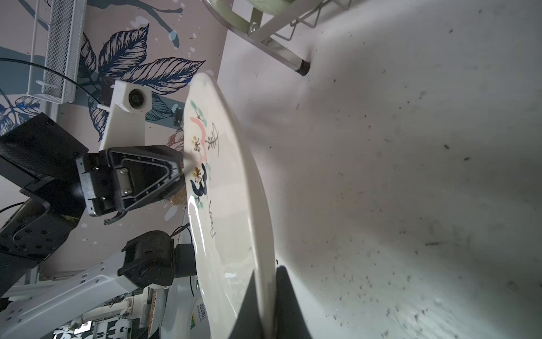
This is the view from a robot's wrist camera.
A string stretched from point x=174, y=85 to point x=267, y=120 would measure 45 centimeters.
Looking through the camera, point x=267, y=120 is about 31 centimeters away.
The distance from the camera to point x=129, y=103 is 22 centimeters.
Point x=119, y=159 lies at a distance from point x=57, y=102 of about 44 centimeters.
